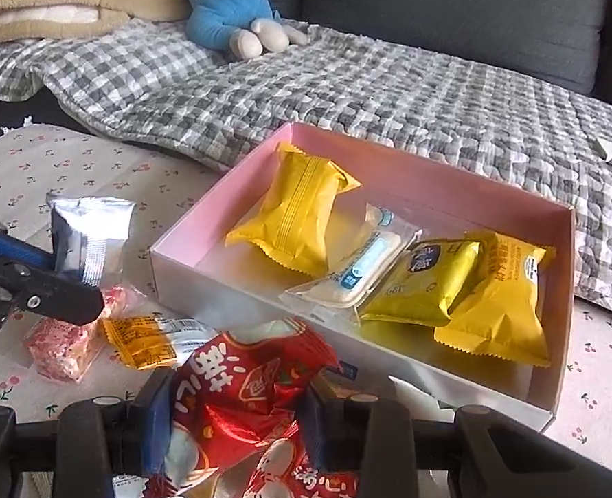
Query: What's the difference between how far the point at x=154, y=12 is and how far the point at x=606, y=274 is from the camera?
A) 0.735 m B) 0.419 m
Result: B
Query: I need to know which is nearer the camera, the point at x=282, y=281 or the point at x=66, y=375.
A) the point at x=282, y=281 B) the point at x=66, y=375
Result: B
Query: What's farther from the viewpoint: the point at x=437, y=155 or the point at x=32, y=9?
A) the point at x=437, y=155 B) the point at x=32, y=9
Result: B
Query: Distance, the point at x=401, y=201 to the point at x=437, y=155?
A) 0.062 m B) 0.090 m
Result: A
Query: Camera-to-point at x=401, y=201 range?
A) 0.173 m B) 0.426 m C) 0.272 m
Result: B
